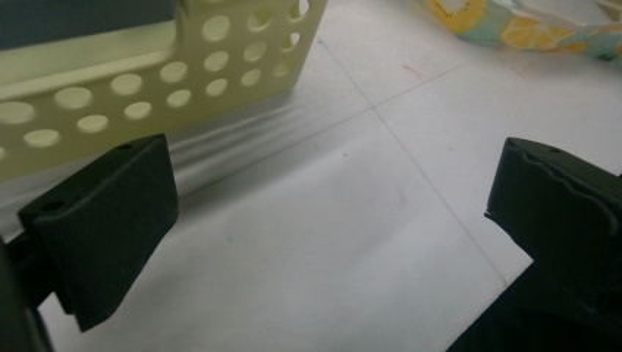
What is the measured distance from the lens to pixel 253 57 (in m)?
0.128

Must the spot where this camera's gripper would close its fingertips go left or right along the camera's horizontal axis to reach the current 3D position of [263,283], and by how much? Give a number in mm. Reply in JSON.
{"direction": "left", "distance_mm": 23}

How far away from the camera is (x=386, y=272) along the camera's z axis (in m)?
0.137

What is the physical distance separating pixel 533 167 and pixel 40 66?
186 millimetres

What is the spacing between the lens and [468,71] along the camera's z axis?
20.3cm

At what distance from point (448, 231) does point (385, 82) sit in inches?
3.48

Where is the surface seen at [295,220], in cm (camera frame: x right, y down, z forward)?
(-0.7, 1.9, 13.7)

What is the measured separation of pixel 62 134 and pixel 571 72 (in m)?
0.306

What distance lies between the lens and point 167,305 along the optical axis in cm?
11.3

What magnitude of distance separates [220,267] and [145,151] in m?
0.064

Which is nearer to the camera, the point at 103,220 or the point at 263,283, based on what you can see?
the point at 103,220

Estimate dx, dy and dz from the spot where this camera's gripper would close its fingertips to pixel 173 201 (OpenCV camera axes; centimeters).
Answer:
(-4.1, 1.1, -2.3)

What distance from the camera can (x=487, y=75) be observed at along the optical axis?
0.206m

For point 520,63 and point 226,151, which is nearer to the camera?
point 226,151

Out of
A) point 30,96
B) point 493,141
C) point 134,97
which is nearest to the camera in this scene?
point 30,96

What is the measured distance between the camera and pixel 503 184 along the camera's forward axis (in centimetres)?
8.2

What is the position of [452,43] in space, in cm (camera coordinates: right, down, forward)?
(9.4, -8.9, 21.1)

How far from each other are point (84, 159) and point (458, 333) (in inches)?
6.66

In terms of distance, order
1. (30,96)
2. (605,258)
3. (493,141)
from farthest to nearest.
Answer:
(493,141)
(30,96)
(605,258)

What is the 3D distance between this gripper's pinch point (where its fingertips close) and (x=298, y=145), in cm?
4.7

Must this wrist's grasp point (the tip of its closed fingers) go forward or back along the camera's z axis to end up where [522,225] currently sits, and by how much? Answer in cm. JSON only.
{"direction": "back", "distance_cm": 3.1}

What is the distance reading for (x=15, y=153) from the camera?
0.107 metres

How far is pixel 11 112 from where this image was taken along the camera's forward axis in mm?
94

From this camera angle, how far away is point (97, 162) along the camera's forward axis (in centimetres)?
6.9

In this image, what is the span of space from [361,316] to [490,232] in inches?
3.18

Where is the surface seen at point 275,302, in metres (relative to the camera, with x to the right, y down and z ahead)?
(-0.014, 0.049, 0.122)
